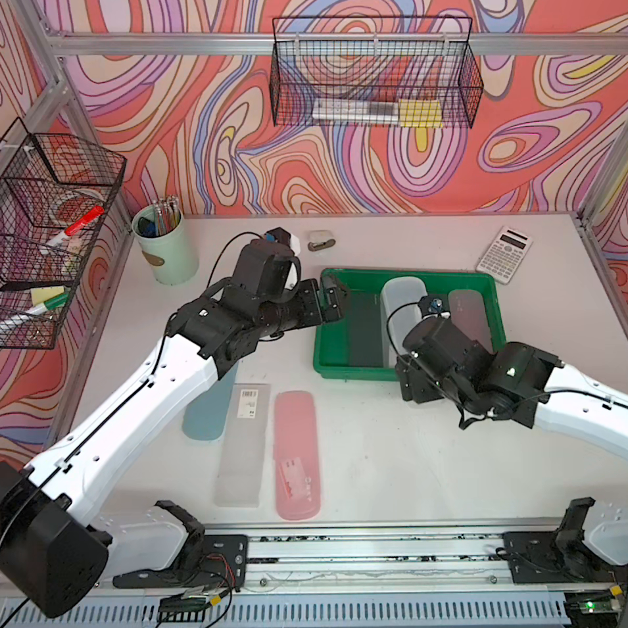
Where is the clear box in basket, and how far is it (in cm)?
(344, 111), 83.3 cm
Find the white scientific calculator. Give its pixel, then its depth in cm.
(502, 262), 111.9 cm
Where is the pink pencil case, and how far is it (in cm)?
(296, 413), 90.6 cm
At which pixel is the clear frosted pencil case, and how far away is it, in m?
(241, 468), 0.843 m
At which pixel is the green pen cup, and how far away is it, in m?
(163, 239), 0.985 m
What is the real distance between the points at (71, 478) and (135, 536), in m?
0.17
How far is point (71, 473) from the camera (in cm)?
41.3
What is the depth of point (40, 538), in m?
0.38
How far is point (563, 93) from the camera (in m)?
1.02
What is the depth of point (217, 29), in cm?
91.7
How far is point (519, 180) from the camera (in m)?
1.20
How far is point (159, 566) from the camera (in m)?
0.61
